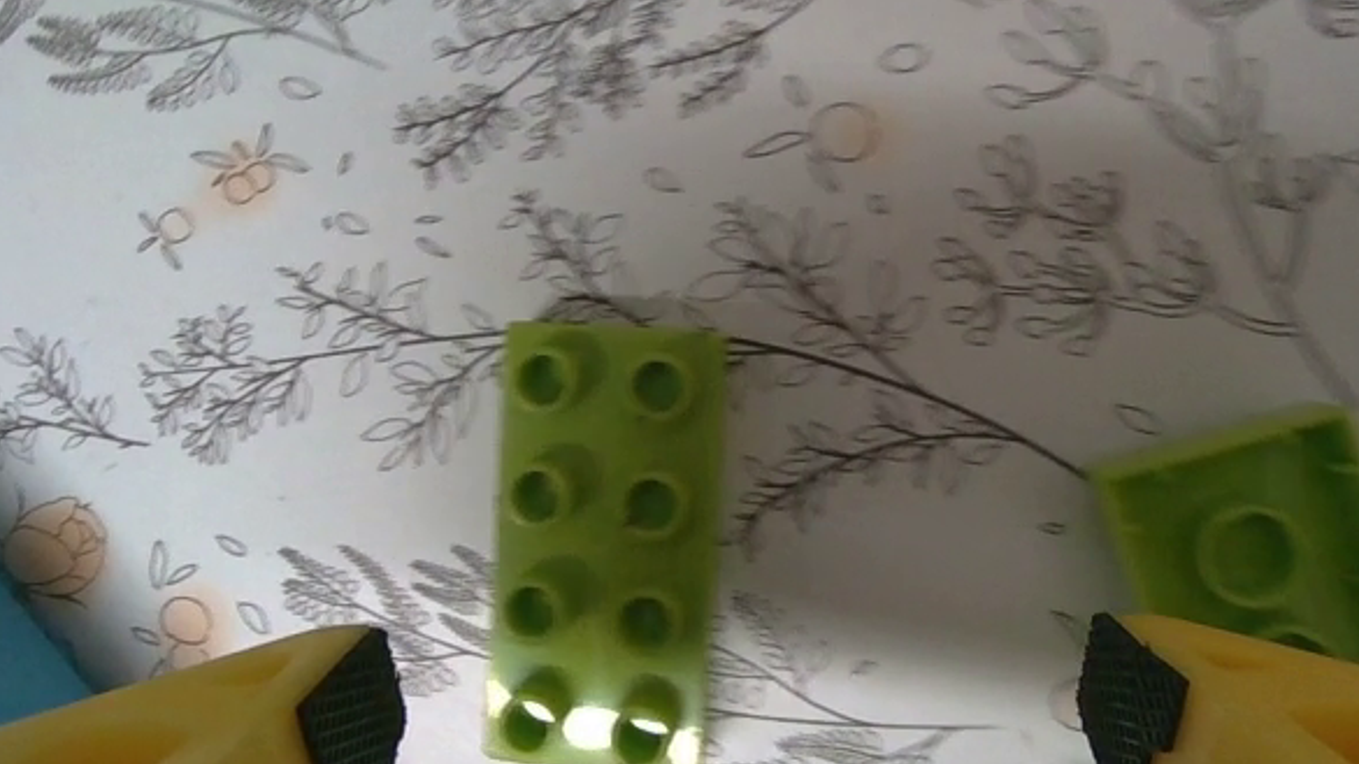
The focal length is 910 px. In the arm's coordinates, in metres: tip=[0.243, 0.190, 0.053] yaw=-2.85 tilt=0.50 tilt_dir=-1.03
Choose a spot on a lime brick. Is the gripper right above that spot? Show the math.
Lime brick: at (595, 539)
Where the gripper would land: (775, 568)
Gap right in the picture ≈ -0.024 m
Gap up in the picture ≈ 0.006 m
Picture right, in the arm's axes = (cos(yaw), sin(yaw)) = (cos(-2.85), sin(-2.85)) = (-0.958, -0.287)
Picture up, in the arm's axes = (-sin(yaw), cos(yaw)) = (0.287, -0.958)
Move = gap right × picture right + gap up × picture up = -0.024 × (-0.958, -0.287) + 0.006 × (0.287, -0.958) = (0.025, 0.001) m
Target = tip + move = (0.243, 0.190) + (0.025, 0.001) = (0.268, 0.191) m
Length of the move = √(0.025² + 0.001²) = 0.025 m
Lined up (within 0.02 m)? 0.025 ≥ 0.02, so no
